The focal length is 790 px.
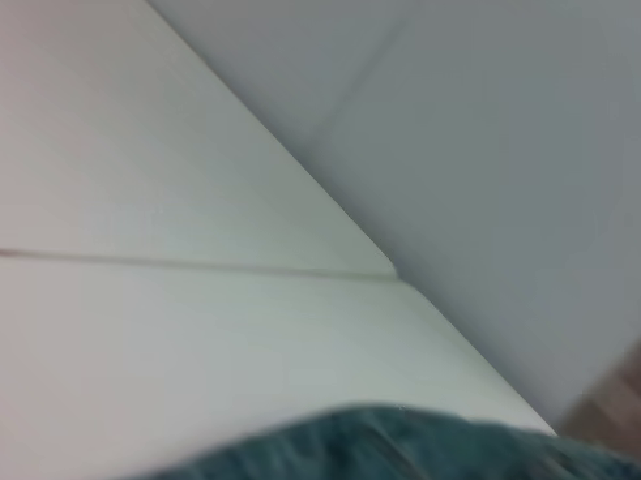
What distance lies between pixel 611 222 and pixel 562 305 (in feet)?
0.298

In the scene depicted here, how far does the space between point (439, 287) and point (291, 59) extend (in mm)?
320

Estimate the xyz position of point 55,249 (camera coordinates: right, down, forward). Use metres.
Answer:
(-0.143, 0.005, 0.433)

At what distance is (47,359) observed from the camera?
0.357 metres

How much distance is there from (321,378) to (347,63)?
1.564ft

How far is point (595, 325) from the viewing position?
0.747 metres

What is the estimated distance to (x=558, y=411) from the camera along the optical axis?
2.499 feet

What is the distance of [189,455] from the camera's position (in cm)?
36.8

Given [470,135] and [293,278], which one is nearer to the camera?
[293,278]

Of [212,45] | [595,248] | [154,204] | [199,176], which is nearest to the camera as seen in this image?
[154,204]

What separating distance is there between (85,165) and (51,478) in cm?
28.0

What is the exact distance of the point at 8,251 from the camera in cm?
40.4

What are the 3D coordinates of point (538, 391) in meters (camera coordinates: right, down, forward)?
(0.211, 0.148, 0.771)

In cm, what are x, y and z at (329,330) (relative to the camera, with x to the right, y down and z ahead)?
(0.7, 6.7, 58.3)

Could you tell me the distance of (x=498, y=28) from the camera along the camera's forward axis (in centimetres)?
80.9

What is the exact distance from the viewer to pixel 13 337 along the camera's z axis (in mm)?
355

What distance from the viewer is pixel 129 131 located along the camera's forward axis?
2.096 ft

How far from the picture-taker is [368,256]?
0.787m

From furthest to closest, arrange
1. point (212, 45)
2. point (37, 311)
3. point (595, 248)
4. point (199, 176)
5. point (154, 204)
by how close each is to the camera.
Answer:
point (212, 45)
point (595, 248)
point (199, 176)
point (154, 204)
point (37, 311)

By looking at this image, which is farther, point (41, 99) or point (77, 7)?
point (77, 7)

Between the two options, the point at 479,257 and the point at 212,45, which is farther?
the point at 212,45

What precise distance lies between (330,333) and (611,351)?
0.309 m

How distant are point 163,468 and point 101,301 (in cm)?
10.9
